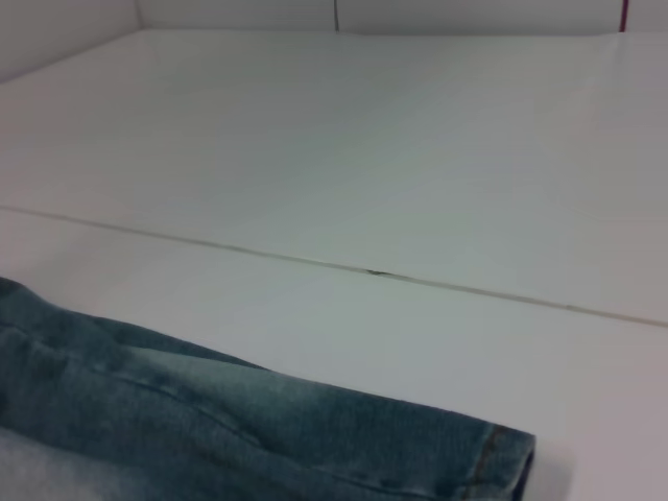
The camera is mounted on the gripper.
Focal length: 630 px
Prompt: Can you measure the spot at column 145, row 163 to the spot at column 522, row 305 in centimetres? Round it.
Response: 39

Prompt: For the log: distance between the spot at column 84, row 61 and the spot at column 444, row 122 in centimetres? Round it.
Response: 65

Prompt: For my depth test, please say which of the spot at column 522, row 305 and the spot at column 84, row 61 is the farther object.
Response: spot at column 84, row 61

